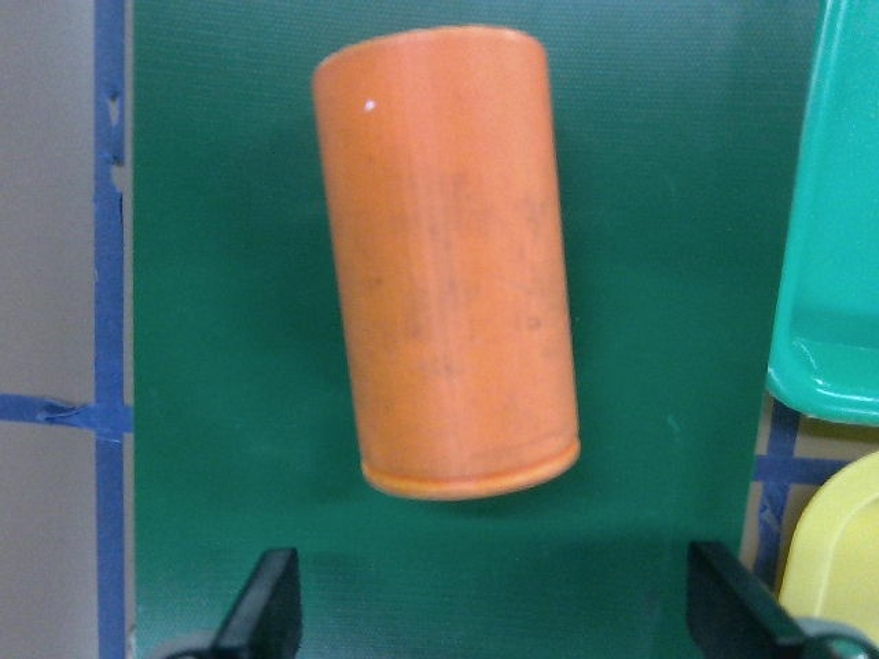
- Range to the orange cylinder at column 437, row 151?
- roughly 4.4 inches
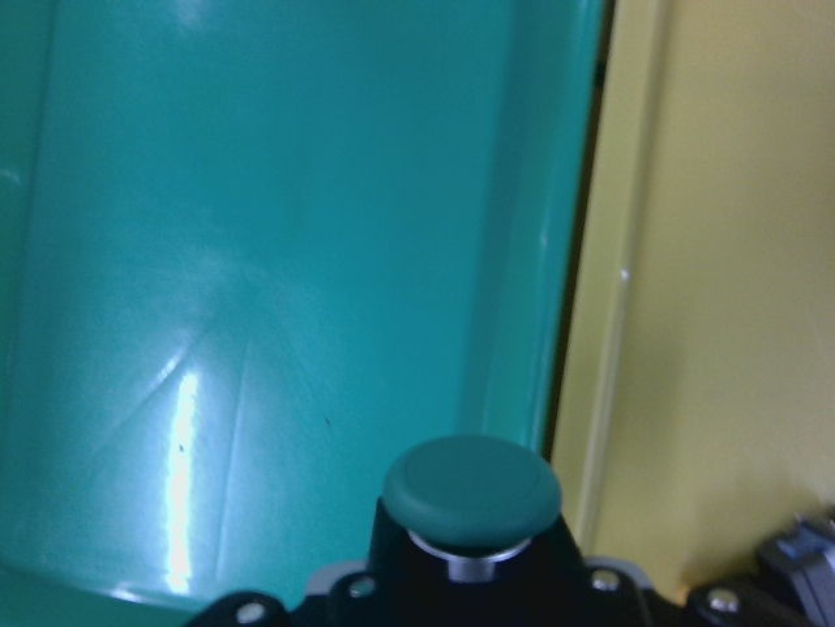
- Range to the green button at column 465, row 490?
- roughly 5.8 inches
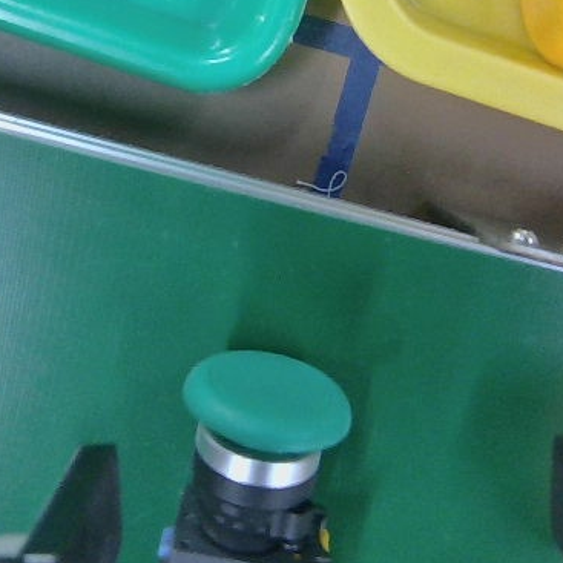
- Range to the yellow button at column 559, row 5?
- roughly 8.2 inches
